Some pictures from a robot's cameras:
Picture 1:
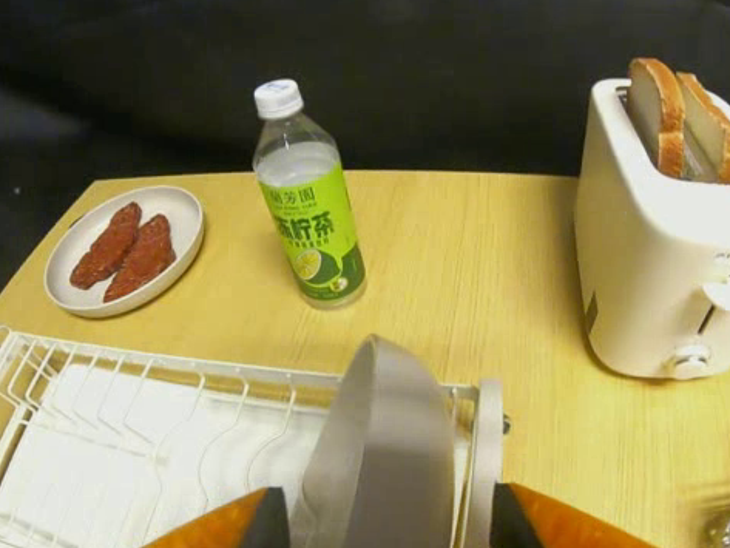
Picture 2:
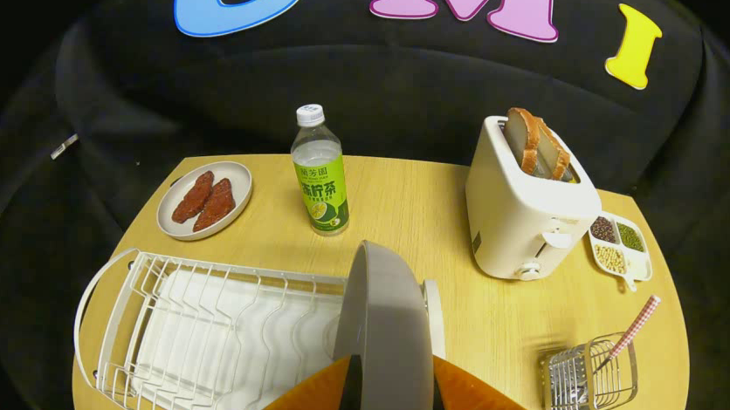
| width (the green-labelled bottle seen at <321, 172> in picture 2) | 0.059 m |
